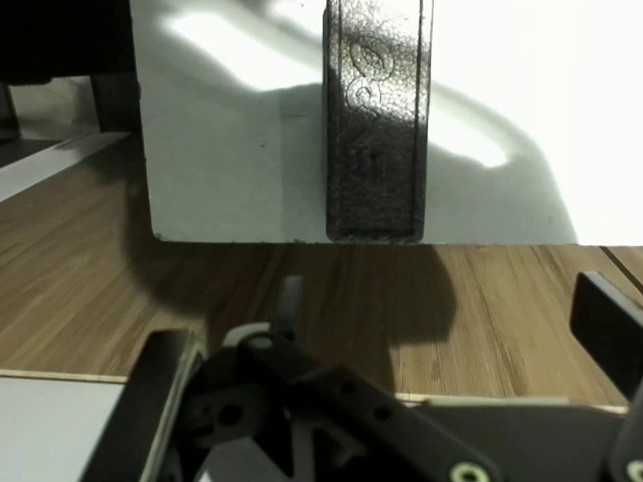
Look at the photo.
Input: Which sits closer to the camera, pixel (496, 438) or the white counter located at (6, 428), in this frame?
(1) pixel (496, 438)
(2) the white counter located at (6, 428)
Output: (1) pixel (496, 438)
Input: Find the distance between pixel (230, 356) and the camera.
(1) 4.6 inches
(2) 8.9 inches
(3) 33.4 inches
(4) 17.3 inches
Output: (1) 4.6 inches
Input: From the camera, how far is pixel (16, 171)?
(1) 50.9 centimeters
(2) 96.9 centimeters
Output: (2) 96.9 centimeters
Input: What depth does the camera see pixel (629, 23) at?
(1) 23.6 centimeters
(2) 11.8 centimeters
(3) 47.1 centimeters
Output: (1) 23.6 centimeters
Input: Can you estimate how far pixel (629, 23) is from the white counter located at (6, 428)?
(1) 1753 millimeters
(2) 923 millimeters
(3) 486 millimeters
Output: (3) 486 millimeters
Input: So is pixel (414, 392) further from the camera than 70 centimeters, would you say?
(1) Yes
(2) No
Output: (2) No
